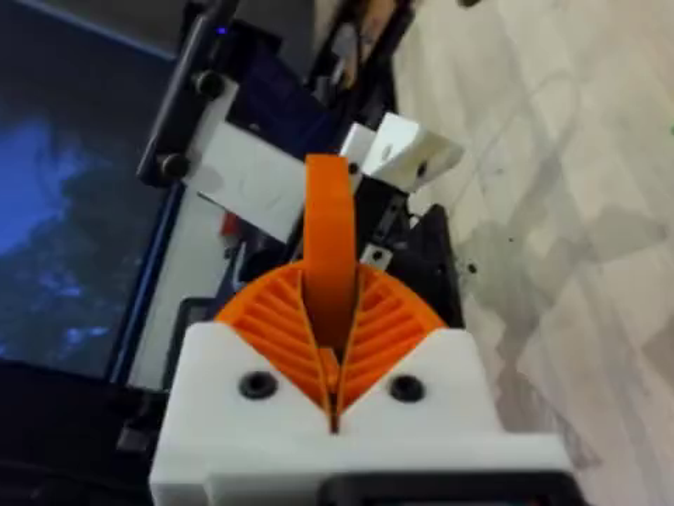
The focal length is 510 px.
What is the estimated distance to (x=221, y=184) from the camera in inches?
14.56

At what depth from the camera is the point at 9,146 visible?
2.679m

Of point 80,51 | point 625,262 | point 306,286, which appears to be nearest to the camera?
point 306,286

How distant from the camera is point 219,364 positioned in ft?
0.469

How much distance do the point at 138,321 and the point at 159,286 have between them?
6.63 inches

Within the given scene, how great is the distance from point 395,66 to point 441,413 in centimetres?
85.5

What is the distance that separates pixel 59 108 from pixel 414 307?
325.1 centimetres

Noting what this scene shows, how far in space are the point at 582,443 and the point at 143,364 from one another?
1986 mm

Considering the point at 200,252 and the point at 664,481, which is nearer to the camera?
the point at 664,481

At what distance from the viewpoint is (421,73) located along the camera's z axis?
76.9cm

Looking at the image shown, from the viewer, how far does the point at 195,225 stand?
7.644 ft

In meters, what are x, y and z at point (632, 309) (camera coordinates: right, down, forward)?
(0.186, 0.036, 0.331)

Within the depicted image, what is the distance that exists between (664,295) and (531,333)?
0.109 m

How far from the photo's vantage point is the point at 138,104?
3.031 meters

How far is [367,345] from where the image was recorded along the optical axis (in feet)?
0.527

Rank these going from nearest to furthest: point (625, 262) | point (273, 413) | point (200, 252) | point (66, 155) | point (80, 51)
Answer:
point (273, 413) < point (625, 262) < point (200, 252) < point (66, 155) < point (80, 51)

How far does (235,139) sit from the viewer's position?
14.38 inches

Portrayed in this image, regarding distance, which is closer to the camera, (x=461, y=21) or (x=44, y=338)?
(x=461, y=21)

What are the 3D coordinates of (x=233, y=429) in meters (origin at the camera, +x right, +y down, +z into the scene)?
(-0.025, 0.042, 0.123)

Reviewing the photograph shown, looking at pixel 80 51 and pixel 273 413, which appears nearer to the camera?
pixel 273 413

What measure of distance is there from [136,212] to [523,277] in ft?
8.486

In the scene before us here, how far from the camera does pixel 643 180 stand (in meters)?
0.352

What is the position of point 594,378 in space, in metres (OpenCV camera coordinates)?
(0.167, 0.082, 0.341)
